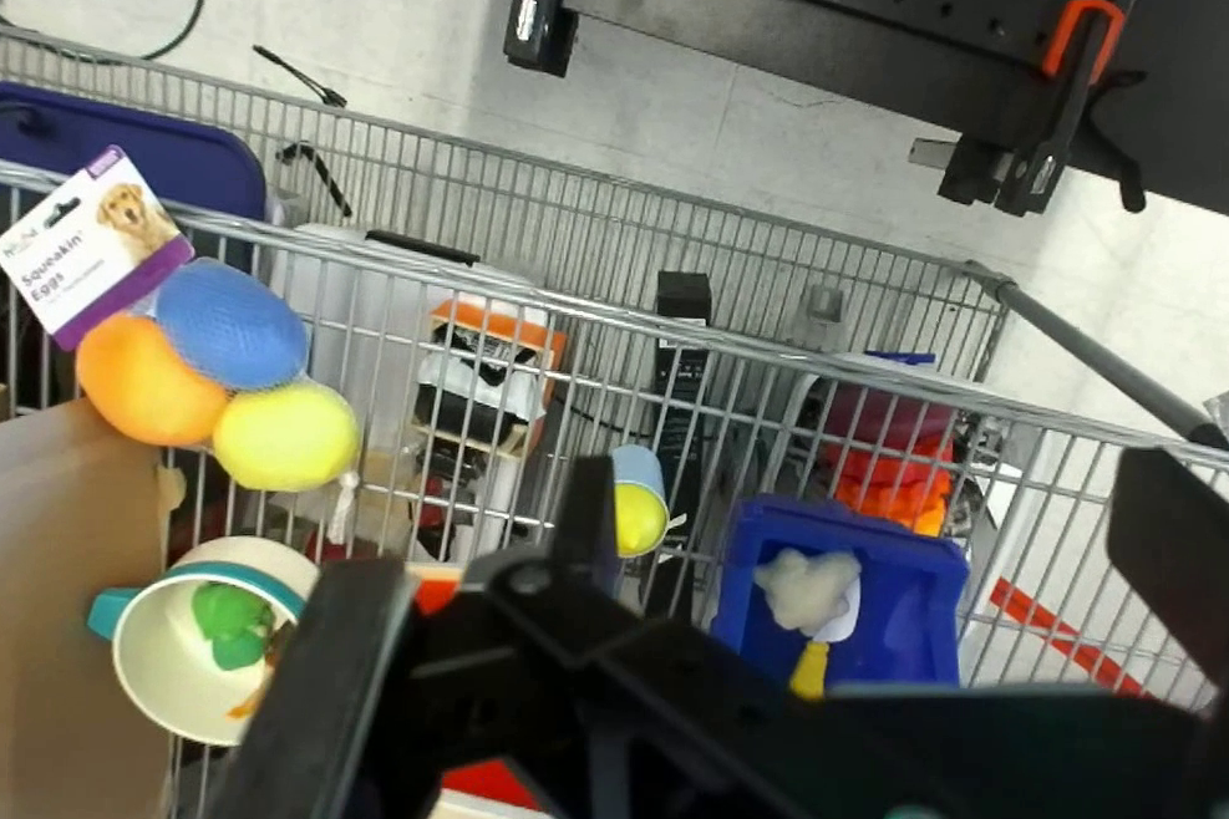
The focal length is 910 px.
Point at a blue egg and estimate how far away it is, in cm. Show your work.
Location: (232, 321)
Endpoints: (199, 372), (266, 287)
Span in pixels = sqrt((266 - 199)**2 + (372 - 287)**2) = 108 px
Real span ~ 5.9 cm
Depth = focal length * real span / span in pixels = 910 * 5.9 / 108 = 49.7 cm
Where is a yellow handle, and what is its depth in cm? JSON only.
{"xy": [812, 669], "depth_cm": 61.9}
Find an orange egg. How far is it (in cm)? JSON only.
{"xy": [150, 383], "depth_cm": 50.9}
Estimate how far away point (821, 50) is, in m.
0.491
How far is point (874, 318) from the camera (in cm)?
125.4
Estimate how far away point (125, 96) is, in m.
1.167
